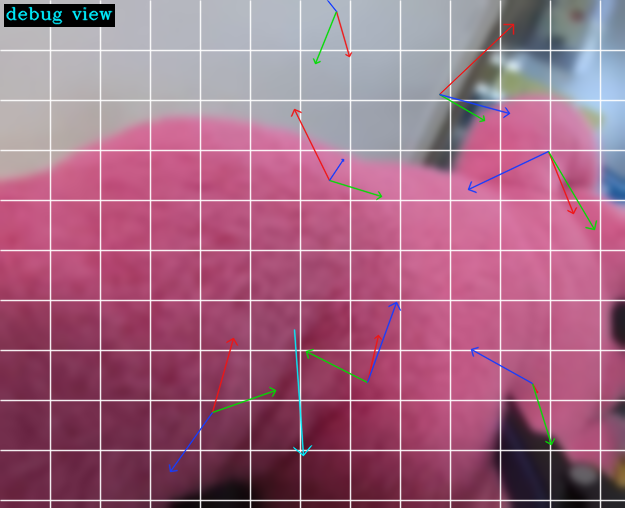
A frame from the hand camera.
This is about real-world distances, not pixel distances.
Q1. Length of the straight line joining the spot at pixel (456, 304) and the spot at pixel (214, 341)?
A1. 6.0 cm

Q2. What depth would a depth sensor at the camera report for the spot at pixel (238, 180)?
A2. 7.5 cm

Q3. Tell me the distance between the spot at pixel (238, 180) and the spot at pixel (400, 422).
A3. 6.0 cm

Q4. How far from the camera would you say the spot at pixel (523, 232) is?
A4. 12.8 cm

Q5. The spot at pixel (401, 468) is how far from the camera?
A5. 7.3 cm

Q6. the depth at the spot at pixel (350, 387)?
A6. 7.9 cm

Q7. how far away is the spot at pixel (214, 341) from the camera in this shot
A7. 6.7 cm

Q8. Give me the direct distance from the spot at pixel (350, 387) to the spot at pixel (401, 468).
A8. 2.1 cm

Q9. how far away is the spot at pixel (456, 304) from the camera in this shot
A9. 9.3 cm

